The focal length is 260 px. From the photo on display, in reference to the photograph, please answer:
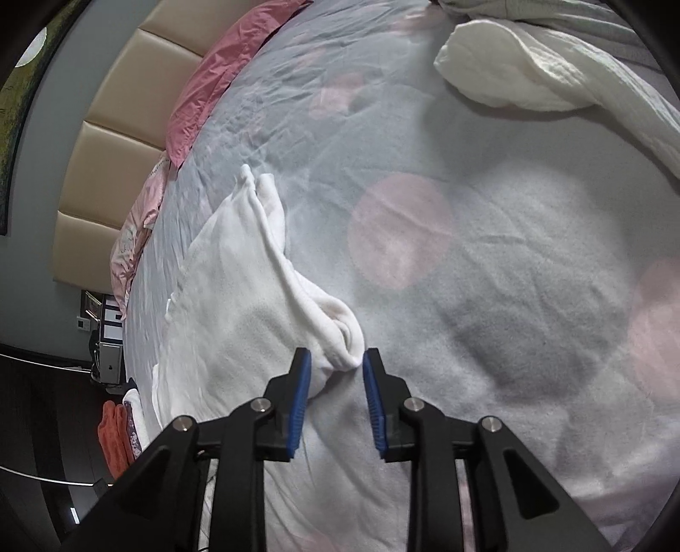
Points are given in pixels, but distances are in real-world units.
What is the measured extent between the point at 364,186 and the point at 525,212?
108 mm

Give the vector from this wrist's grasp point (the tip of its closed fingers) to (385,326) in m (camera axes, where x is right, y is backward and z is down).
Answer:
(0.027, -0.018, -0.013)

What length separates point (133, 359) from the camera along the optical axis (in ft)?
2.272

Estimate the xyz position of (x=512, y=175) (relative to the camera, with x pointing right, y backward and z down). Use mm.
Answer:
(95, -108, -60)

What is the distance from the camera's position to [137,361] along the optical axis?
0.634 metres

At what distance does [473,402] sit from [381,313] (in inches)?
2.89

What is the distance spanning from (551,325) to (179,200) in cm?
69.0

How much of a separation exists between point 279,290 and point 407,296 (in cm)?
8.2

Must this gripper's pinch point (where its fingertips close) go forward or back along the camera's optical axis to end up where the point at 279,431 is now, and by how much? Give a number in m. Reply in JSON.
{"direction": "back", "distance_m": 0.061}

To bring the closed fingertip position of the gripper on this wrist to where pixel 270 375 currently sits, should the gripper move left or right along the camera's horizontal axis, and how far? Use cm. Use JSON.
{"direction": "left", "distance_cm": 4.7}

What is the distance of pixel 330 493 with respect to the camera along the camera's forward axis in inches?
5.83

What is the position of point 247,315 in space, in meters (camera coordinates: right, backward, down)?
(-0.067, -0.185, 0.022)

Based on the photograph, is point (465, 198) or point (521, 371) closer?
point (521, 371)

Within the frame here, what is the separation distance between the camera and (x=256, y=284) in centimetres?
18.7

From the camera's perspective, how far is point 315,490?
0.156m

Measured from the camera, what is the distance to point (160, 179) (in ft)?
2.499

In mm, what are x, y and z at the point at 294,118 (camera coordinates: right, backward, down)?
(-50, -262, -200)

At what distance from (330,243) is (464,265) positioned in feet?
0.313

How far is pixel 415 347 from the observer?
133mm

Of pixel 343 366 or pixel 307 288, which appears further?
pixel 307 288

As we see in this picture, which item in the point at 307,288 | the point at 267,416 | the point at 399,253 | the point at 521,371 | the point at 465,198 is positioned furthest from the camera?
the point at 307,288

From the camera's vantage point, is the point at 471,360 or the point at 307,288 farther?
the point at 307,288

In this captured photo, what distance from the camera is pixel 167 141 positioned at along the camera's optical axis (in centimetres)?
66.5

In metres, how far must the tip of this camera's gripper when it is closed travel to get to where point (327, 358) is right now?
0.017

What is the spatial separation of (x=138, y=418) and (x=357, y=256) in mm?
825

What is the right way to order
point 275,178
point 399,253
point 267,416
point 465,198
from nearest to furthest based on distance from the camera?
1. point 267,416
2. point 465,198
3. point 399,253
4. point 275,178

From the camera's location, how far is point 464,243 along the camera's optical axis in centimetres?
12.4
